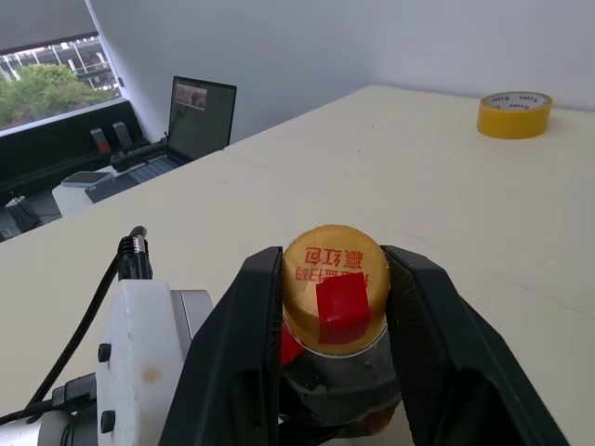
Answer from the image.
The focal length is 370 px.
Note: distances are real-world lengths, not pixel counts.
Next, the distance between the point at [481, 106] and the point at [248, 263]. about 0.516 meters
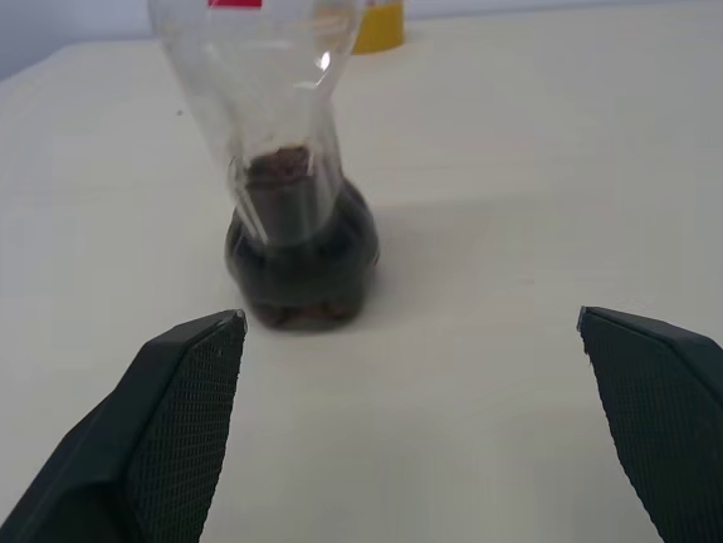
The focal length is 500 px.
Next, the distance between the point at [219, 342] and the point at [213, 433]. about 0.015 meters
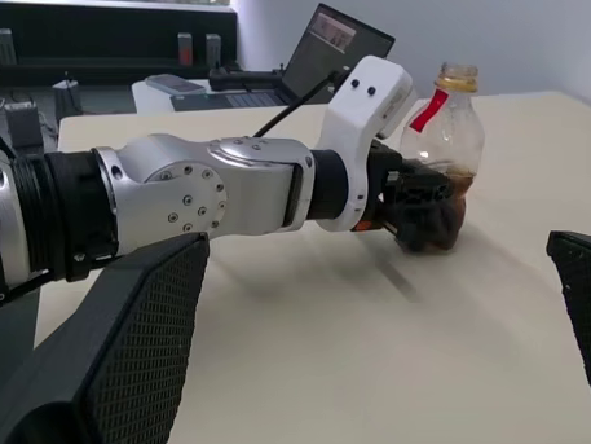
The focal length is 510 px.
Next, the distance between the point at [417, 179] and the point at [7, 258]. about 0.249 meters
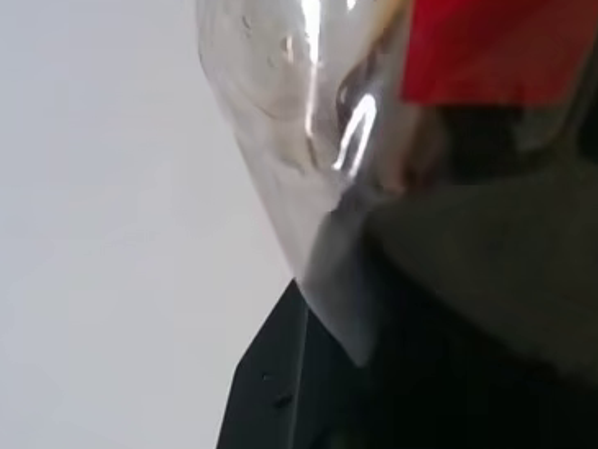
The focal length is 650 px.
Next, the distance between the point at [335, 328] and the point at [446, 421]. about 0.015 meters
